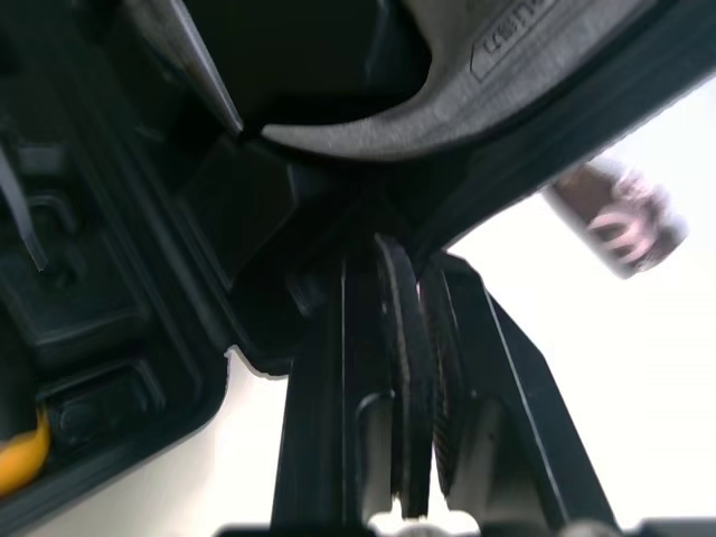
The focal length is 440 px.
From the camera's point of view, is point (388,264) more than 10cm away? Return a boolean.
False
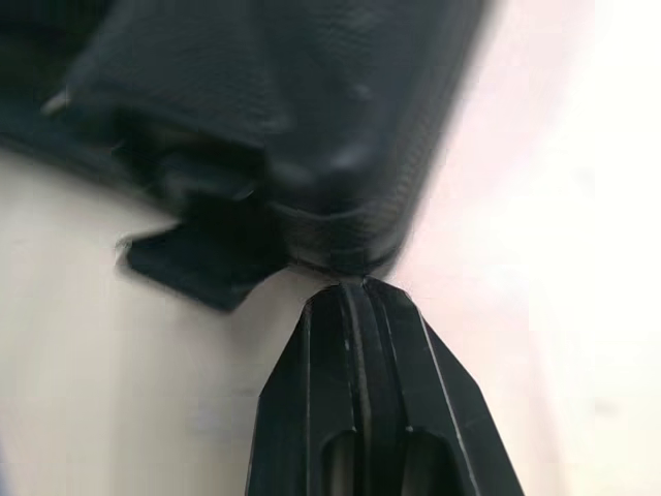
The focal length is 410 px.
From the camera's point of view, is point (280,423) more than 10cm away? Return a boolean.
False
